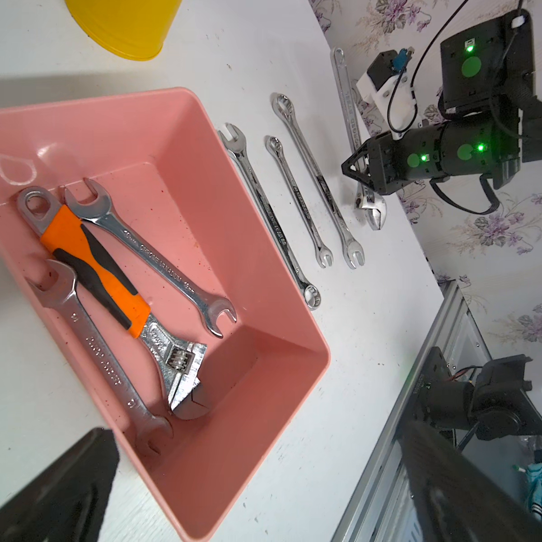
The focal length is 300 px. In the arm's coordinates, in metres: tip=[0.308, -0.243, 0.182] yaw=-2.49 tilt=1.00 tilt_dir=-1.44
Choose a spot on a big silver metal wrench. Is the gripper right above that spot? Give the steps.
Big silver metal wrench: at (283, 108)
Where the gripper would land: (122, 409)
Error right in the image ≈ 0.163 m
Error up in the image ≈ 0.361 m
Image right, in the arm's axes = (cos(yaw), sin(yaw)) = (cos(-2.49), sin(-2.49)) = (-0.795, -0.606)
Image up, in the arm's axes = (-sin(yaw), cos(yaw)) = (0.606, -0.795)
Move = error right × image right + error up × image up = 0.163 × (-0.795, -0.606) + 0.361 × (0.606, -0.795) = (0.089, -0.386) m
Target = tip + move = (0.308, -0.243) + (0.089, -0.386) = (0.397, -0.629) m
Length of the move = √(0.089² + (-0.386)²) = 0.396 m
Lined up (within 0.02 m)? 0.396 ≥ 0.02, so no
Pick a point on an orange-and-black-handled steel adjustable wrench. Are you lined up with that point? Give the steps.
Orange-and-black-handled steel adjustable wrench: at (61, 230)
Where the gripper would land: (122, 409)
Error right in the image ≈ -0.061 m
Error up in the image ≈ 0.112 m
Image right, in the arm's axes = (cos(yaw), sin(yaw)) = (cos(-2.49), sin(-2.49)) = (-0.795, -0.606)
Image up, in the arm's axes = (-sin(yaw), cos(yaw)) = (0.606, -0.795)
Move = error right × image right + error up × image up = -0.061 × (-0.795, -0.606) + 0.112 × (0.606, -0.795) = (0.116, -0.052) m
Target = tip + move = (0.308, -0.243) + (0.116, -0.052) = (0.424, -0.295) m
Length of the move = √(0.116² + (-0.052)²) = 0.127 m
Lined up (within 0.02 m)? 0.127 ≥ 0.02, so no
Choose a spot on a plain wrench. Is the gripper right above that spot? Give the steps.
Plain wrench: at (235, 145)
Where the gripper would land: (122, 409)
Error right in the image ≈ 0.089 m
Error up in the image ≈ 0.264 m
Image right, in the arm's axes = (cos(yaw), sin(yaw)) = (cos(-2.49), sin(-2.49)) = (-0.795, -0.606)
Image up, in the arm's axes = (-sin(yaw), cos(yaw)) = (0.606, -0.795)
Move = error right × image right + error up × image up = 0.089 × (-0.795, -0.606) + 0.264 × (0.606, -0.795) = (0.089, -0.264) m
Target = tip + move = (0.308, -0.243) + (0.089, -0.264) = (0.397, -0.507) m
Length of the move = √(0.089² + (-0.264)²) = 0.279 m
Lined up (within 0.02 m)? 0.279 ≥ 0.02, so no
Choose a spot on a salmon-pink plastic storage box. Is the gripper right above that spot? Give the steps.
Salmon-pink plastic storage box: at (142, 142)
Where the gripper would land: (122, 409)
Error right in the image ≈ -0.020 m (measured in the arm's xy plane; from this camera angle, the point appears right of the landing spot)
Error up in the image ≈ 0.191 m
Image right, in the arm's axes = (cos(yaw), sin(yaw)) = (cos(-2.49), sin(-2.49)) = (-0.795, -0.606)
Image up, in the arm's axes = (-sin(yaw), cos(yaw)) = (0.606, -0.795)
Move = error right × image right + error up × image up = -0.020 × (-0.795, -0.606) + 0.191 × (0.606, -0.795) = (0.132, -0.140) m
Target = tip + move = (0.308, -0.243) + (0.132, -0.140) = (0.440, -0.383) m
Length of the move = √(0.132² + (-0.140)²) = 0.192 m
Lined up (within 0.02 m)? 0.192 ≥ 0.02, so no
